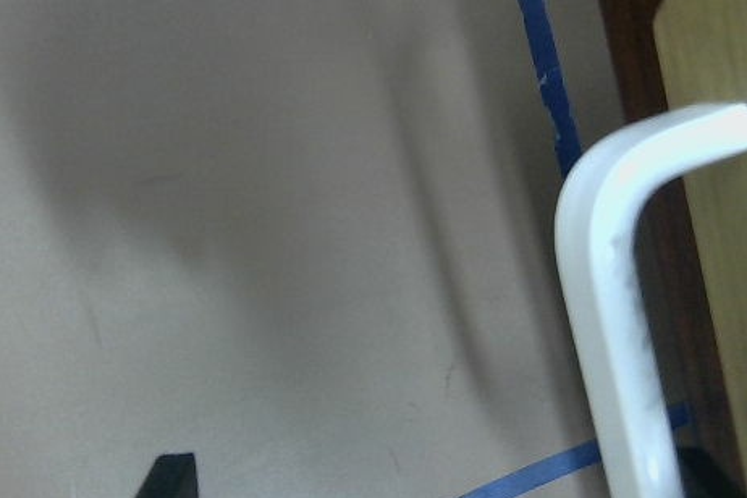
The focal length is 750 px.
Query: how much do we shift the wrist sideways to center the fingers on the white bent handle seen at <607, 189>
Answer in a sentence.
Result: The TCP must translate sideways to align with the white bent handle seen at <607, 189>, by 3.6 centimeters right.
